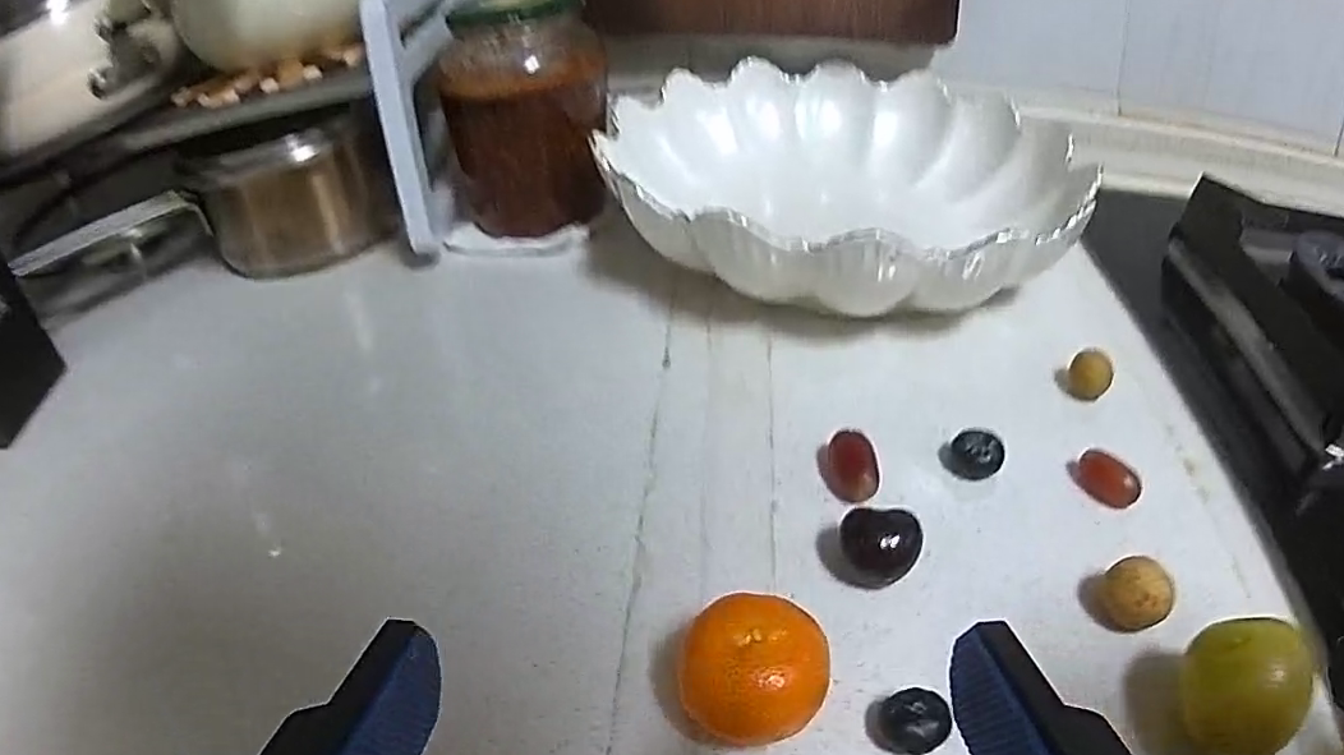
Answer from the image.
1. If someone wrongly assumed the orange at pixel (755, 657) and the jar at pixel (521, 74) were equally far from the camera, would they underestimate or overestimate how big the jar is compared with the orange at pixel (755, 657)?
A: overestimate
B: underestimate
B
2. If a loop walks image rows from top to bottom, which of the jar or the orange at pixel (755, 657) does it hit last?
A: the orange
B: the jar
A
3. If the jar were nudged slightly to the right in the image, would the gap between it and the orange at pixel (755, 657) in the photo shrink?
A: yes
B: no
A
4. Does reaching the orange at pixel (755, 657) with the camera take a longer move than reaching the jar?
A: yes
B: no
B
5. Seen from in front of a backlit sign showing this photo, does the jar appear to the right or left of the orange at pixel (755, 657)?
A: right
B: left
B
